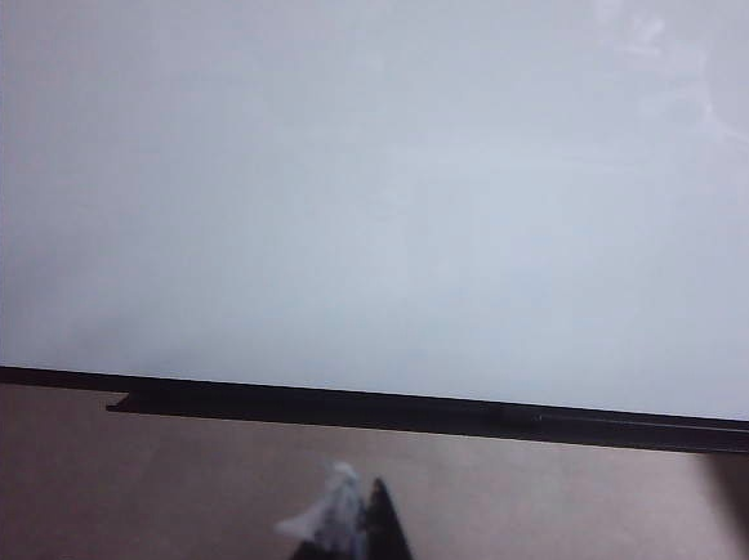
**Question for the scene: gripper goes 16 centimeters ahead in its facing direction — is the whiteboard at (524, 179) still beyond it?**
yes

**Should the end effector go left or right so it's aligned with the whiteboard? Use a full sentence.**
Aligning the TCP with the whiteboard requires a shift to the right.

